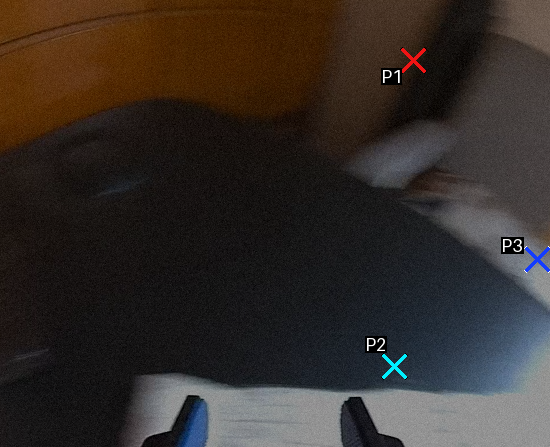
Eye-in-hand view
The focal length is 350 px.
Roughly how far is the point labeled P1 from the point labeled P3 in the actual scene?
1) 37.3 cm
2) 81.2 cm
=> 2
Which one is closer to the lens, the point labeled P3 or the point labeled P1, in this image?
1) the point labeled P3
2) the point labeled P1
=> 1
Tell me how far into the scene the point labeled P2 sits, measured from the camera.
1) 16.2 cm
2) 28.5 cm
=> 2
